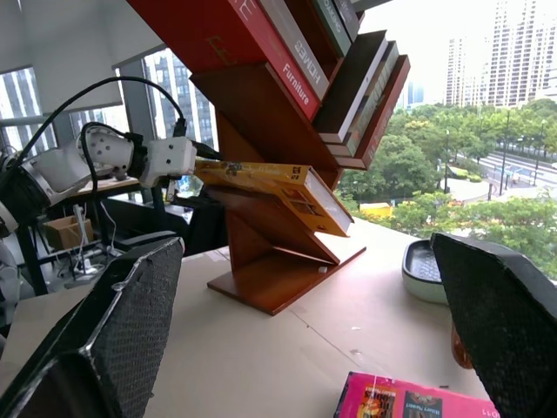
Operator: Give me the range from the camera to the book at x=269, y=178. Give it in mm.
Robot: About 419 mm
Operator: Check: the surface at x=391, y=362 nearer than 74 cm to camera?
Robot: Yes
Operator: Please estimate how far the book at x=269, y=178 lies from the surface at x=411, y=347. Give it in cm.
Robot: About 26.1 cm
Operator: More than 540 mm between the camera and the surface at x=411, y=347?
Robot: No
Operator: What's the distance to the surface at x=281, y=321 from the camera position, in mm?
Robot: About 472 mm
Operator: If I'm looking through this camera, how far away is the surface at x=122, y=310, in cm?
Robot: About 6.1 cm
